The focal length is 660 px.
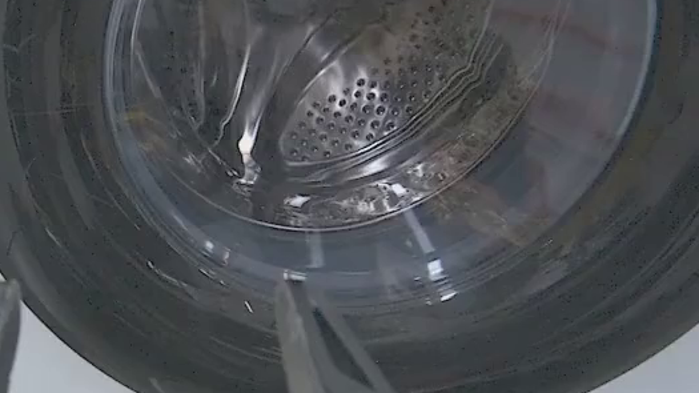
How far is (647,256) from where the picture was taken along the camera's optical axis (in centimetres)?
44.0

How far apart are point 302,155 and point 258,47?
0.268 feet

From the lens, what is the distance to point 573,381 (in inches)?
18.19

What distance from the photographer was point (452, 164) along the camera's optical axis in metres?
0.479

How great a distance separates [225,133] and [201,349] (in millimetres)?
147

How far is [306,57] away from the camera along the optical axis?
17.06 inches

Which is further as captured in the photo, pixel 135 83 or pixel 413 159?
pixel 413 159

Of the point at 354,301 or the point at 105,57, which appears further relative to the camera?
the point at 354,301

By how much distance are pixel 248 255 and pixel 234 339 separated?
0.065 meters

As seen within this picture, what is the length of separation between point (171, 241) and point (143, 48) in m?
0.128

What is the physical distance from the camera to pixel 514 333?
0.453 m

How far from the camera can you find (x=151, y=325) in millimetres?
412

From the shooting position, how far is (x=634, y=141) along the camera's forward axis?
424mm

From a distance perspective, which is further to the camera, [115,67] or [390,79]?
[390,79]

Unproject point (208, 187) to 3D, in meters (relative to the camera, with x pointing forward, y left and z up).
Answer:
(0.447, 0.096, 0.007)

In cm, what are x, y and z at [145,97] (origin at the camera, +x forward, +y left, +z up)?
(40.5, 12.8, 6.4)

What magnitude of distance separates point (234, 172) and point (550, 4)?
211 mm

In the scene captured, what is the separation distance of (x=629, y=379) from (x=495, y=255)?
160mm

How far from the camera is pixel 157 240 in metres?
0.423

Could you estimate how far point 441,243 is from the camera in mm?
484

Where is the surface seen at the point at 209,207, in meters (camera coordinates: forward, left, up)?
(0.451, 0.097, -0.007)
